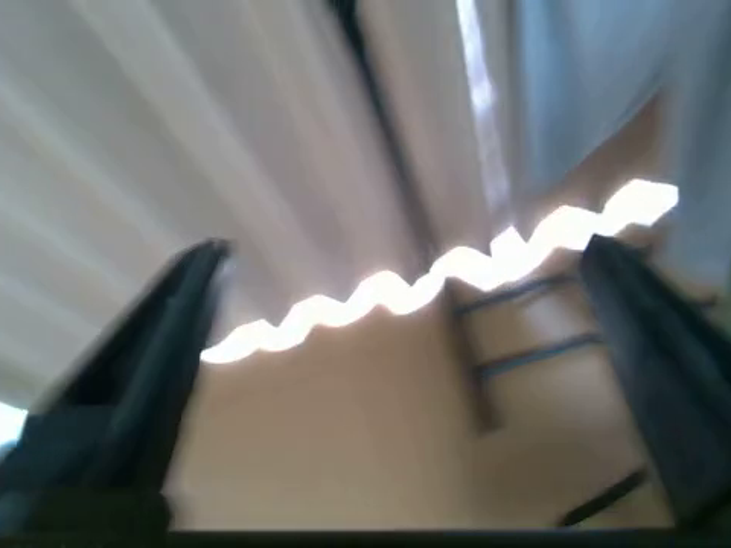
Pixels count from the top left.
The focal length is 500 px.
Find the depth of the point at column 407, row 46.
~0.798 m

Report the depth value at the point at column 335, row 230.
~1.116 m

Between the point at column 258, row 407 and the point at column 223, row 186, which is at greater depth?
The point at column 258, row 407

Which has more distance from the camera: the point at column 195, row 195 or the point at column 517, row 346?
The point at column 517, row 346

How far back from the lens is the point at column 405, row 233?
~1.126 m

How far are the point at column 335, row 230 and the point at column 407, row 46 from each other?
~0.435 m

